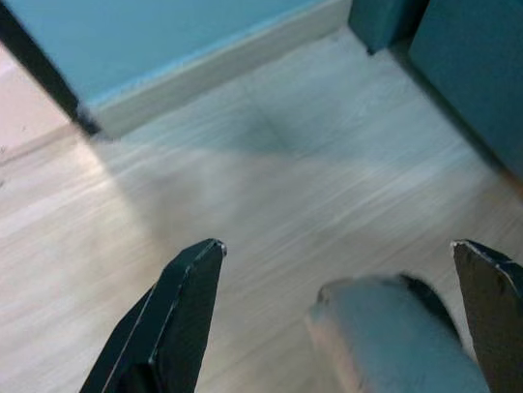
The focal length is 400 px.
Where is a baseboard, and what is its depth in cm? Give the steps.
Pixel: (219, 62)
Edge pixels: (99, 125), (350, 3)
Apparent size = sqrt((350 - 99)**2 + (125 - 3)**2) = 279 px
True size ~ 42.6 cm
Distance from the camera = focal length * true size / apparent size = 400 * 42.6 / 279 = 61.1 cm
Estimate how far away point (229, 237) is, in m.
0.516
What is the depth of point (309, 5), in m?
0.607
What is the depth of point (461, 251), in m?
0.105
